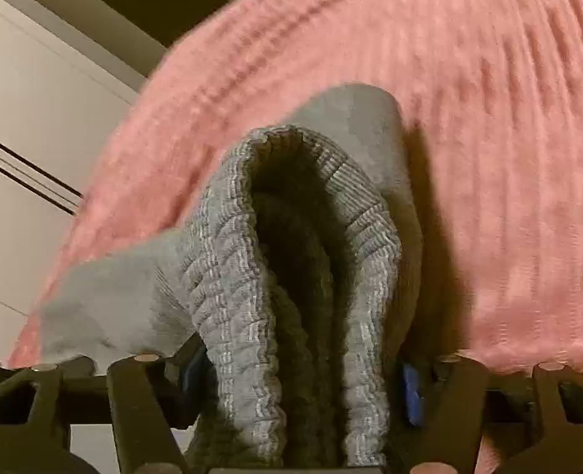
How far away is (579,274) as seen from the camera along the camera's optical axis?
0.11 meters

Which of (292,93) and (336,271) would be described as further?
(292,93)

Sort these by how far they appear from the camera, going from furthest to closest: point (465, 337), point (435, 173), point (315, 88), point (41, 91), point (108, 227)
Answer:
1. point (41, 91)
2. point (108, 227)
3. point (315, 88)
4. point (435, 173)
5. point (465, 337)

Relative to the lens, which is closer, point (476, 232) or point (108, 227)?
point (476, 232)

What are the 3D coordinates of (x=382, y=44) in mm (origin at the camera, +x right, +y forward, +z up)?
(52, 246, 110)

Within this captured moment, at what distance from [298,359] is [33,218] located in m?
1.42

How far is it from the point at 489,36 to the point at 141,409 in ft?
0.65

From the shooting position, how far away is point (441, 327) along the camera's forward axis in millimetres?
138

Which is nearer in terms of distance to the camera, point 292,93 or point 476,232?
point 476,232

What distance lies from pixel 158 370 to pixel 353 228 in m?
0.06

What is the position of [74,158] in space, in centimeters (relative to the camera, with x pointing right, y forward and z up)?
(-68.8, 134.6, 24.4)

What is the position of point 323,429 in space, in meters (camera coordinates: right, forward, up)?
(0.008, 0.104, -0.046)

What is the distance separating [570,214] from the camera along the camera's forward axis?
121 millimetres

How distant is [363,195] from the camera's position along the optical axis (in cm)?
11.7

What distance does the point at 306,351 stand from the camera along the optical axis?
109 mm

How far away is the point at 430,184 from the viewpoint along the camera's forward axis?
0.554 feet

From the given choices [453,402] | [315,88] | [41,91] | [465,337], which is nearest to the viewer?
[453,402]

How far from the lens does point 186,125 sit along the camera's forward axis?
0.44m

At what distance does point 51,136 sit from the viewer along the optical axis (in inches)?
51.09

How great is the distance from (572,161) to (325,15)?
0.25 m

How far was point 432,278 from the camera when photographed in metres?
0.15

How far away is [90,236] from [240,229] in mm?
482

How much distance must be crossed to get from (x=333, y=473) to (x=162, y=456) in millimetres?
25
